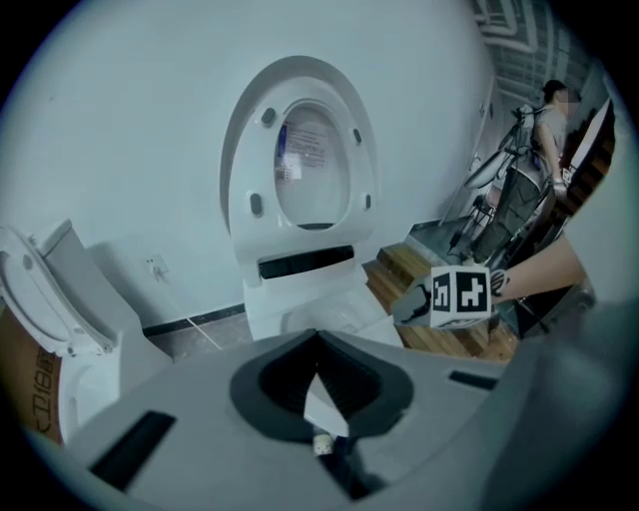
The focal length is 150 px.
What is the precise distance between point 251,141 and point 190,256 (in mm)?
434

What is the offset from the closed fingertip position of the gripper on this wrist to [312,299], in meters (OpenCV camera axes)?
(-0.024, 0.073, 0.307)

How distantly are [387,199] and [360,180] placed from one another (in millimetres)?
509

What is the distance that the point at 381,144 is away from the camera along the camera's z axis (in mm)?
529

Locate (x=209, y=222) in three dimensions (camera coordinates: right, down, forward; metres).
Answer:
(-0.336, -0.103, 0.403)

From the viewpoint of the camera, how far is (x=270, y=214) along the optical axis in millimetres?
284

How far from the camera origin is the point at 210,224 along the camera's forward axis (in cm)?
40.8

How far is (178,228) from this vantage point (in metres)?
0.356

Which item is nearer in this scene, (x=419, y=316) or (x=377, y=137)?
(x=419, y=316)

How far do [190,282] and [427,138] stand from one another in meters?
1.383

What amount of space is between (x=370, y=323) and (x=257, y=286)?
37.0cm

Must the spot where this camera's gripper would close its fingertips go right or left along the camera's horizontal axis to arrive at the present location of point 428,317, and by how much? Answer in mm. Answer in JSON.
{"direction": "right", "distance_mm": 197}

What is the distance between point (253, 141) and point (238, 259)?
235 millimetres

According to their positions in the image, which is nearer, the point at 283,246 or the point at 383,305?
the point at 283,246

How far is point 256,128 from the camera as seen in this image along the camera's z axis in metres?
0.221

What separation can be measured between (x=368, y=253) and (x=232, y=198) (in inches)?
38.37

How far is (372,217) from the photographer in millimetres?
424

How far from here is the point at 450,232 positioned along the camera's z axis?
1.564 meters

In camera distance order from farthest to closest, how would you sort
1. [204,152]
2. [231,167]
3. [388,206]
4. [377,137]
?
[388,206], [377,137], [204,152], [231,167]

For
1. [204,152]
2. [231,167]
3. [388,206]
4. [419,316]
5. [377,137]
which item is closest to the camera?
[231,167]

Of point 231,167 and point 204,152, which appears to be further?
point 204,152

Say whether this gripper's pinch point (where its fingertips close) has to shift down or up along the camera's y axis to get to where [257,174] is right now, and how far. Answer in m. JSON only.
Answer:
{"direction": "up", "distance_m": 0.205}

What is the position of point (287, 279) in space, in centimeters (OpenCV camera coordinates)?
(-7.9, 6.4, 38.2)

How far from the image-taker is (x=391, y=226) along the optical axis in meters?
0.994

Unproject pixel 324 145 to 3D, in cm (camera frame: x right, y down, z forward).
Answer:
(1.9, -29.3, 34.9)

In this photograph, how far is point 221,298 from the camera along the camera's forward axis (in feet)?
2.025

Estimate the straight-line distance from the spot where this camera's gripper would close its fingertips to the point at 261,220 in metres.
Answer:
0.239
